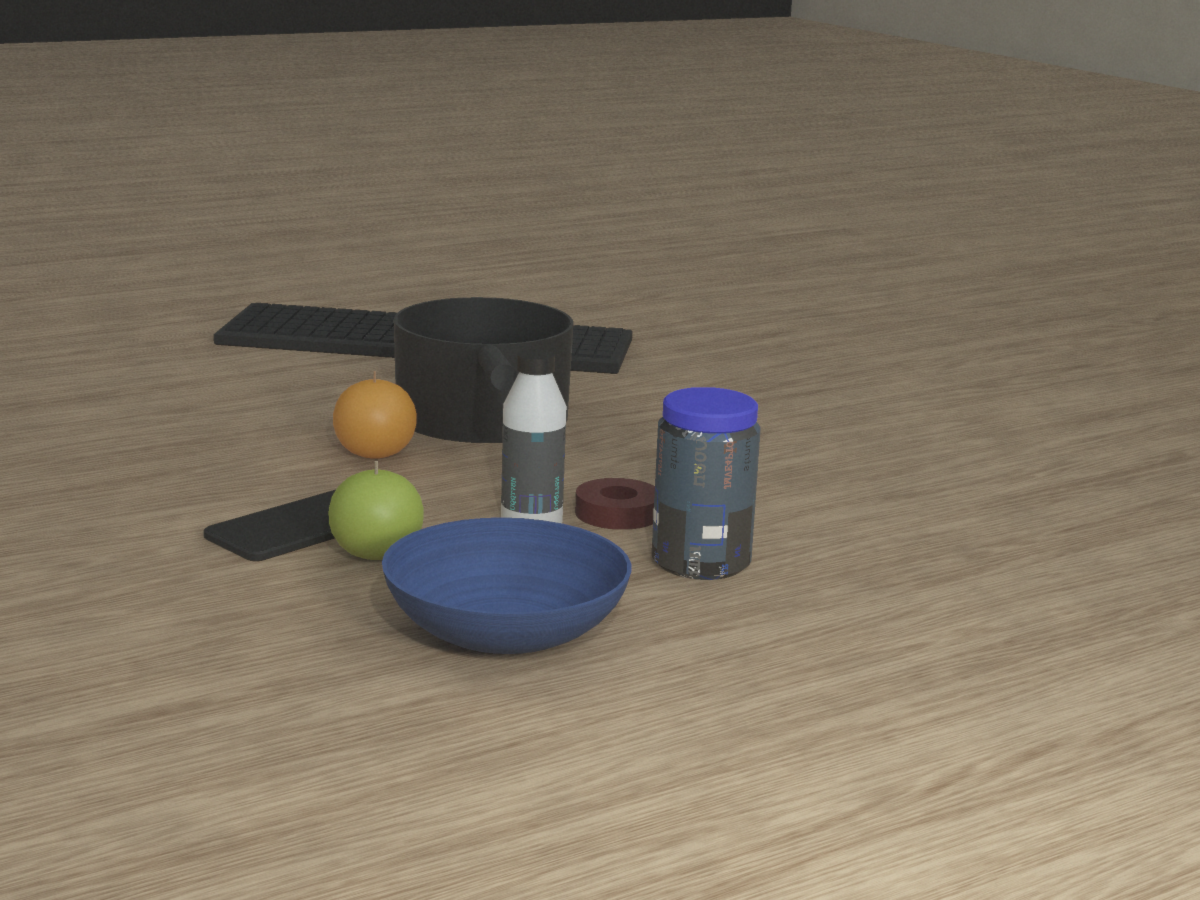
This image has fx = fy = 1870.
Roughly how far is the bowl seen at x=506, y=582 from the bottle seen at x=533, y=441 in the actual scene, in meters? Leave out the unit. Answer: 0.15
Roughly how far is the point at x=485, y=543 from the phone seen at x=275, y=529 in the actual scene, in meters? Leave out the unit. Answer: 0.19
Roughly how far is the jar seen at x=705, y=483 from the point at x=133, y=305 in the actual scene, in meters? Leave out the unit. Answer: 0.97
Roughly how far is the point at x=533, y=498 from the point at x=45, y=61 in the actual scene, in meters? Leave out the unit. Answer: 2.79
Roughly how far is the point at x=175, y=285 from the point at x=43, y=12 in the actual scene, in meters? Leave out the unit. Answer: 2.25
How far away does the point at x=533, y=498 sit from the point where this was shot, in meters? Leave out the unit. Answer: 1.52
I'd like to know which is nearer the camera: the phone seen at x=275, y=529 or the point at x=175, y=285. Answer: phone seen at x=275, y=529
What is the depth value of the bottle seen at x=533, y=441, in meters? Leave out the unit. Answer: 1.50
